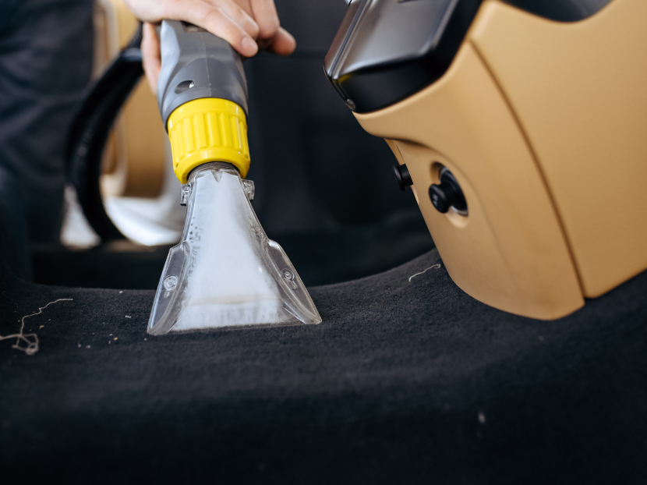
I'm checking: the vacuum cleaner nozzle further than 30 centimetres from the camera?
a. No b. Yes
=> b
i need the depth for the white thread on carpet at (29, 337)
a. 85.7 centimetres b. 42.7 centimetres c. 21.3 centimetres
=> b
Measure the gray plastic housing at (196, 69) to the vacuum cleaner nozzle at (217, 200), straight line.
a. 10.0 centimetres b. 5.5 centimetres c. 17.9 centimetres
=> a
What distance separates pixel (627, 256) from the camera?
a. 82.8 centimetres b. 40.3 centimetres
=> b
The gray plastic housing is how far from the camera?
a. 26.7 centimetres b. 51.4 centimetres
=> b
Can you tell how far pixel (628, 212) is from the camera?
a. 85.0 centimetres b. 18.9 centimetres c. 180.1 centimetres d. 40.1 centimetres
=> d
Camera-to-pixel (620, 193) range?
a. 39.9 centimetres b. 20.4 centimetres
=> a
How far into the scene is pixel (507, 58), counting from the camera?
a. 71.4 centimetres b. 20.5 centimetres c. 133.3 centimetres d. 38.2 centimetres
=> d
